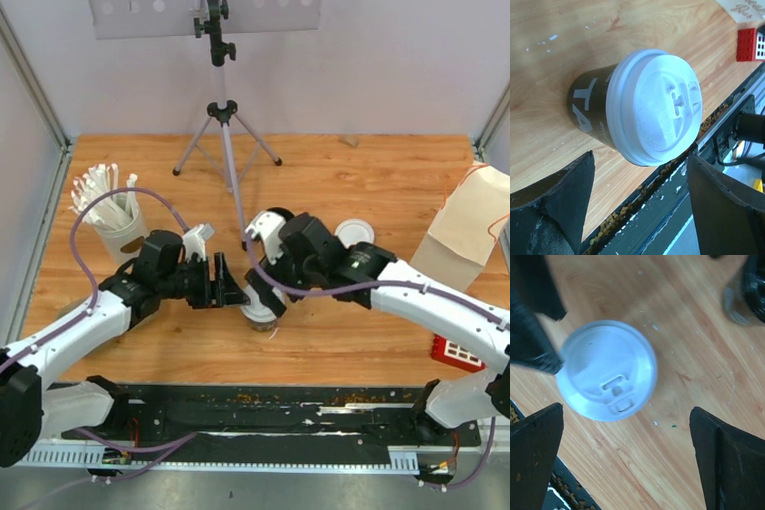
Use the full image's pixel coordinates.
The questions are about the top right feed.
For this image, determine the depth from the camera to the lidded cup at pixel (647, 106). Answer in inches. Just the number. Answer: 6
